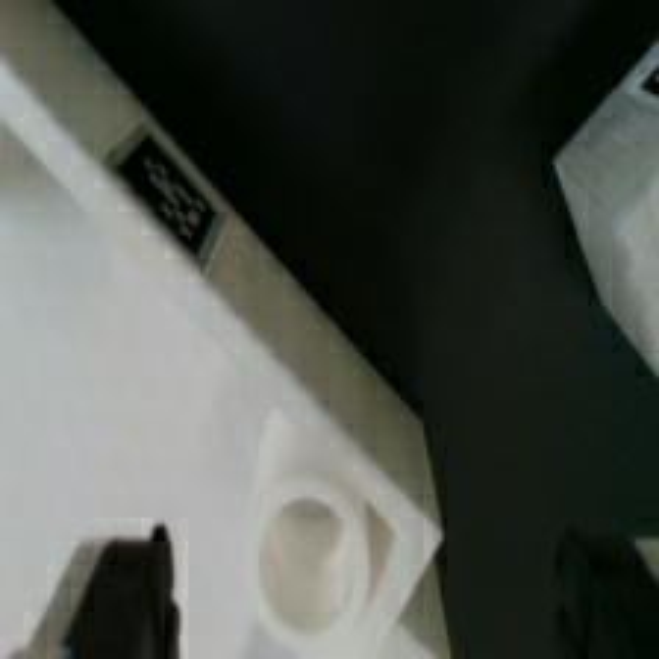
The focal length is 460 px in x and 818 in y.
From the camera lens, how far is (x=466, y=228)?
0.130 m

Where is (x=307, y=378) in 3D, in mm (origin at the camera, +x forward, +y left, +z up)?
(113, 7, -7)

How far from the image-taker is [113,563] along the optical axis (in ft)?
0.242

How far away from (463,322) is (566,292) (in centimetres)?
3.0

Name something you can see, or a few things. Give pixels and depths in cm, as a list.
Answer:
- white block [619, 192]: 10.2 cm

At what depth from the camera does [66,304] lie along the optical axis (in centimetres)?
13.3

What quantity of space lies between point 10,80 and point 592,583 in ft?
0.384

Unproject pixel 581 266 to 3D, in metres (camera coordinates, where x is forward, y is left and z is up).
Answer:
(0.133, -0.070, 0.009)

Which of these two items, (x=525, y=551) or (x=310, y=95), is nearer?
(x=310, y=95)

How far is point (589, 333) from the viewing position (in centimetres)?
13.8

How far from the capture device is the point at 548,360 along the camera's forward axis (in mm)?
140

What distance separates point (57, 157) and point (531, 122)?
113 mm

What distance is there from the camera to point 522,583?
160 mm

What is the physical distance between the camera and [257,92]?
0.121 m

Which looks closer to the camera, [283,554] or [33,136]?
[33,136]

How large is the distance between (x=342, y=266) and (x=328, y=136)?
2.1cm

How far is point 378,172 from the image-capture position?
0.126 metres
